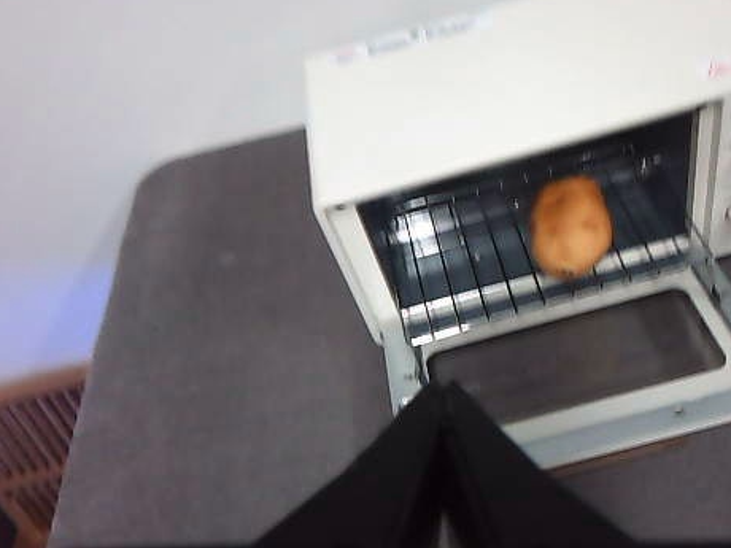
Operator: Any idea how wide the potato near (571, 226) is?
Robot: 5.9 cm
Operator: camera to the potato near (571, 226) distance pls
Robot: 53.5 cm
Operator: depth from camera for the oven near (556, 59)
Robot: 55.6 cm
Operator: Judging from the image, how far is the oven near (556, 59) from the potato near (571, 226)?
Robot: 13.1 cm
